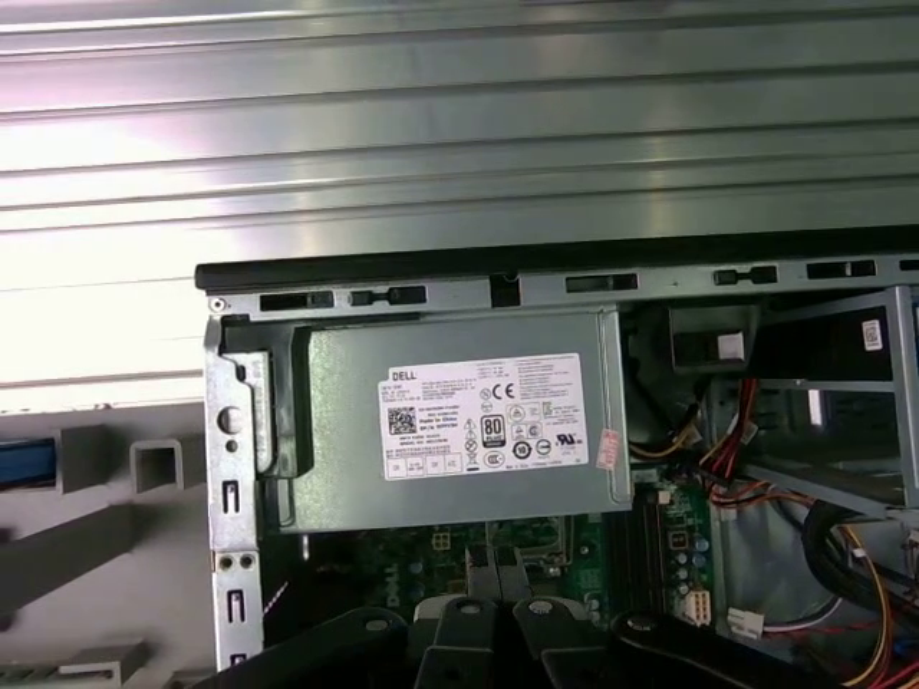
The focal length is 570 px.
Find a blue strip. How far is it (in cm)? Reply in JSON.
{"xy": [26, 460], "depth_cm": 30.7}
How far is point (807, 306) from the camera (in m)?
0.275
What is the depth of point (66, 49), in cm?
38.0
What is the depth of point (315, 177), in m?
0.381
